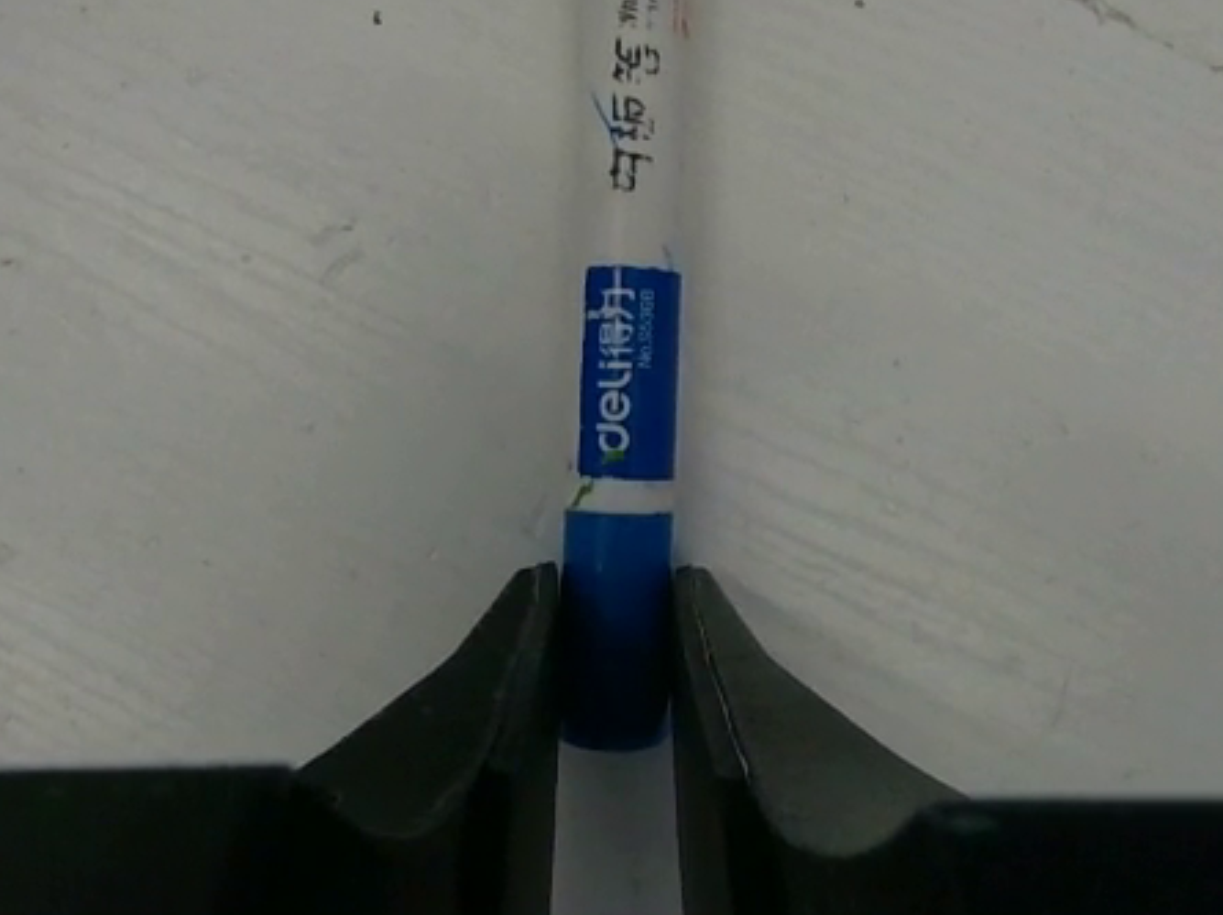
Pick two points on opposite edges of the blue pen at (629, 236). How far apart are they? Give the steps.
Actual size ≈ 1.2 cm
Endpoints: (584, 235), (675, 238)
Size in pixels = √((675 - 584)² + (238 - 235)²) = 91 px
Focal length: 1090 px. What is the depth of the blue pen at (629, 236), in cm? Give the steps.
Depth = focal length × actual size / size in pixels = 1090 × 1.2 / 91 = 14.4 cm
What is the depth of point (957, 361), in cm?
15.6
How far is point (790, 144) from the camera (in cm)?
15.7
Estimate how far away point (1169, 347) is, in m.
0.157
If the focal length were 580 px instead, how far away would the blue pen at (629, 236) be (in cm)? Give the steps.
Depth = focal length × actual size / size in pixels = 580 × 1.2 / 91 = 7.6 cm
